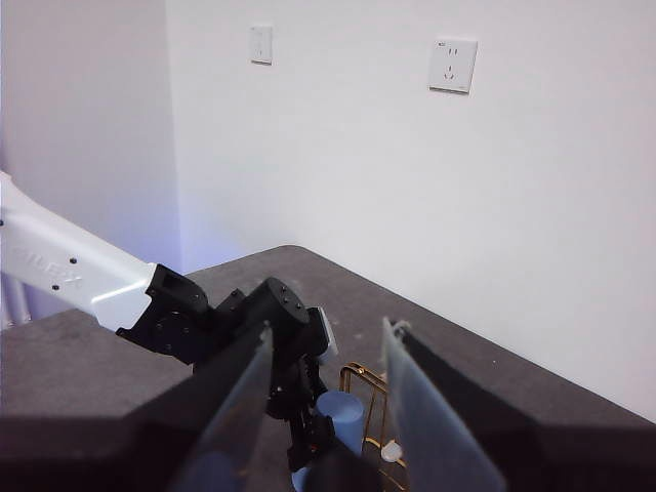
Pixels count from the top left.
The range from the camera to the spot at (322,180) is 111.5 centimetres.
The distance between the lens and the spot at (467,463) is 7.8 centimetres.
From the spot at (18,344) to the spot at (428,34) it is 90.0 centimetres.
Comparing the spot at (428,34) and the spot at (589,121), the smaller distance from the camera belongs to the spot at (589,121).
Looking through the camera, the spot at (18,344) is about 78.6 centimetres away.
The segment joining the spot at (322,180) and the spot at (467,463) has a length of 105.6 centimetres.
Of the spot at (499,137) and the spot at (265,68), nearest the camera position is the spot at (499,137).
